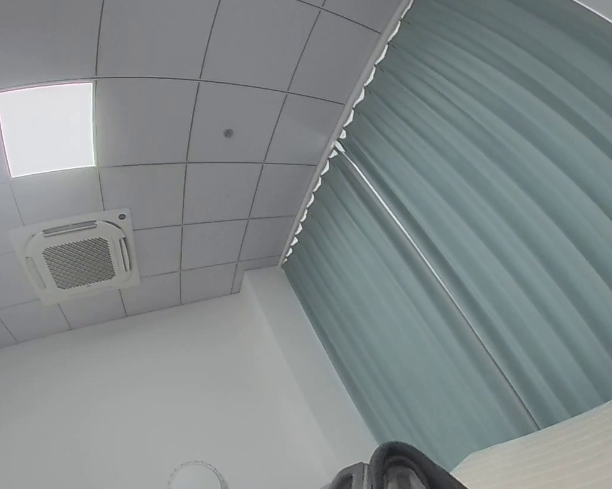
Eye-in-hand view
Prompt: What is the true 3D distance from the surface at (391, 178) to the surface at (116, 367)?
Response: Roughly 3.01 m in a straight line.

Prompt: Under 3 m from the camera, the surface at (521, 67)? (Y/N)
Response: Y

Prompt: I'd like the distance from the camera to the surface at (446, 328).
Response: Depth: 1.82 m.

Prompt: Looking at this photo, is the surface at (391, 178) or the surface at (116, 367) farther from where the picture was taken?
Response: I'd go with the surface at (116, 367).

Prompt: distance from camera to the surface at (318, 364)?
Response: 2.97 m from the camera.

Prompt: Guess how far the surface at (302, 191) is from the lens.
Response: Depth: 3.00 m.

